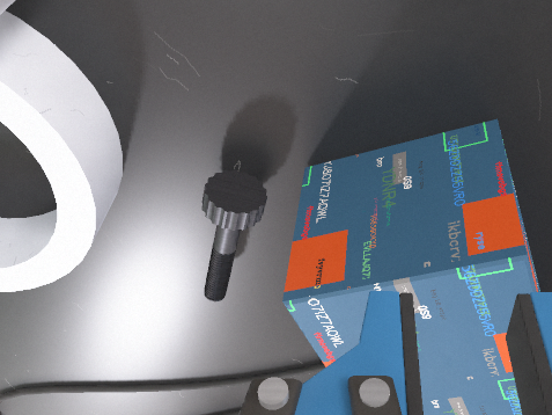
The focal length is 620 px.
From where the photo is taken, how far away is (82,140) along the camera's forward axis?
0.581 feet

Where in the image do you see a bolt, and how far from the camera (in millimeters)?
(232, 212), 187 millimeters

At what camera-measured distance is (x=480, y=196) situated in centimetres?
15.2

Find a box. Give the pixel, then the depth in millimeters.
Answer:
(432,250), 147 millimeters

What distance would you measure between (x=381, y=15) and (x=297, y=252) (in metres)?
0.065

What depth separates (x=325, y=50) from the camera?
6.54 inches

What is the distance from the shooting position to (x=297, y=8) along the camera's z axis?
6.27 inches

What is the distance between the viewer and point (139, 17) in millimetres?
168

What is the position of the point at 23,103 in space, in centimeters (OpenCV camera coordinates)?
(-6.2, -2.6, 16.3)

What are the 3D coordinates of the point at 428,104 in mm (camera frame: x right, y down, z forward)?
(43, -29, 173)

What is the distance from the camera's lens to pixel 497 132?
0.549ft

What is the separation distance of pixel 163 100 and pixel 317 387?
0.371 feet

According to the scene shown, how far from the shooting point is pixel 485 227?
0.144 m

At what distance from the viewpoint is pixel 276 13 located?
0.529 feet
